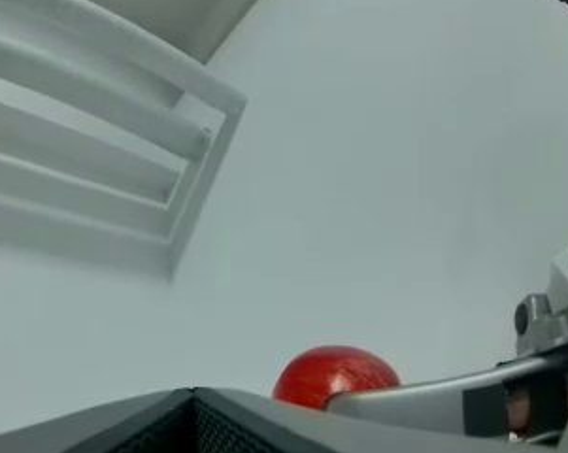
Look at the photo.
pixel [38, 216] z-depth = 26.8 in
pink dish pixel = no pink dish visible
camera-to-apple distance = 5.7 in
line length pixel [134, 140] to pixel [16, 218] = 21.5 in
